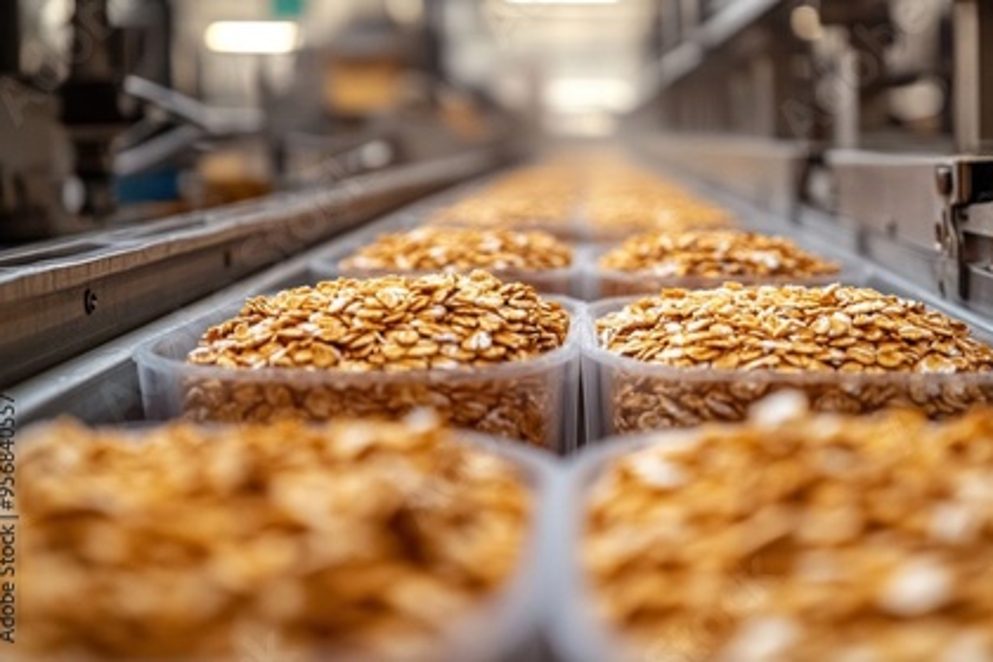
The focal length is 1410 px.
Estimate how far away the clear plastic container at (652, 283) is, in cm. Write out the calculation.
Edge pixels: (583, 280), (862, 280)
Physical size ≈ 14.5 cm
Apparent size = 862 - 583 = 279 px
Distance from the camera = focal length × physical size / apparent size = 1410 × 14.5 / 279 = 73.3 cm
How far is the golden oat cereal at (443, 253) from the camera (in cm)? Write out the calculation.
Edge pixels: (344, 259), (571, 280)
Physical size ≈ 12.7 cm
Apparent size = √((571 - 344)² + (280 - 259)²) = 228 px
Distance from the camera = focal length × physical size / apparent size = 1410 × 12.7 / 228 = 78.5 cm
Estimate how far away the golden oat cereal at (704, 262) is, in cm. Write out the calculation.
Edge pixels: (596, 282), (840, 267)
Physical size ≈ 13.1 cm
Apparent size = √((840 - 596)² + (282 - 267)²) = 244 px
Distance from the camera = focal length × physical size / apparent size = 1410 × 13.1 / 244 = 75.7 cm
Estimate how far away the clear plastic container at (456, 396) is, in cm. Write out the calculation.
Edge pixels: (134, 360), (578, 394)
Physical size ≈ 14.8 cm
Apparent size = √((578 - 134)² + (394 - 360)²) = 445 px
Distance from the camera = focal length × physical size / apparent size = 1410 × 14.8 / 445 = 46.9 cm
